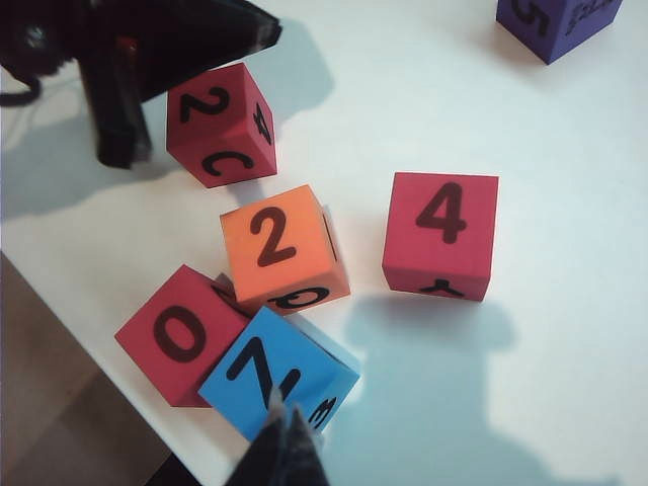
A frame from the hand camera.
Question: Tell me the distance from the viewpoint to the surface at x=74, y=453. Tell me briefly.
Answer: From the viewpoint of this photo, the surface at x=74, y=453 is 1041 millimeters away.

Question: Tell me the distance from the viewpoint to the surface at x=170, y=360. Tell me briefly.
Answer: From the viewpoint of this photo, the surface at x=170, y=360 is 226 millimeters away.

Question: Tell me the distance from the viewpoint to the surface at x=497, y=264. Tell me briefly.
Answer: From the viewpoint of this photo, the surface at x=497, y=264 is 255 millimeters away.

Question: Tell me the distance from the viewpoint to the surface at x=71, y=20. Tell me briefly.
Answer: From the viewpoint of this photo, the surface at x=71, y=20 is 167 millimeters away.

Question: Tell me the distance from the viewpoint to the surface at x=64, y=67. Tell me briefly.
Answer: From the viewpoint of this photo, the surface at x=64, y=67 is 389 millimeters away.

